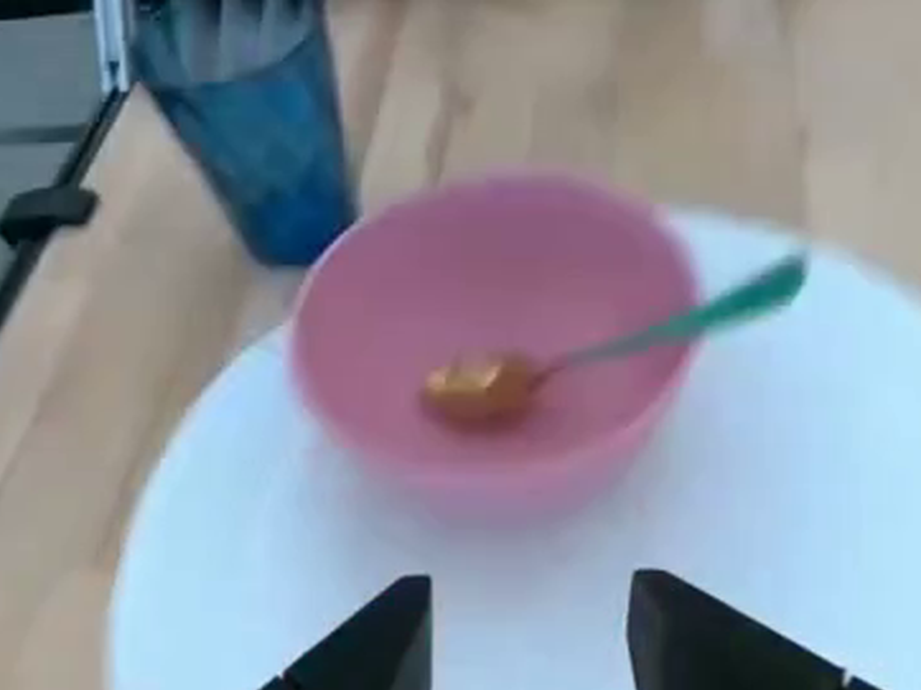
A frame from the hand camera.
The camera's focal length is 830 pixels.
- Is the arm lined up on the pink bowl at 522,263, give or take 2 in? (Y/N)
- Y.
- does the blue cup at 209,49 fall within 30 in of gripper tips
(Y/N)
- Y.
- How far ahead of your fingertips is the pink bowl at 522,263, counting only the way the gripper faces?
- 26.2 cm.
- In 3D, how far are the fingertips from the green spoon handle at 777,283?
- 18.4 cm.
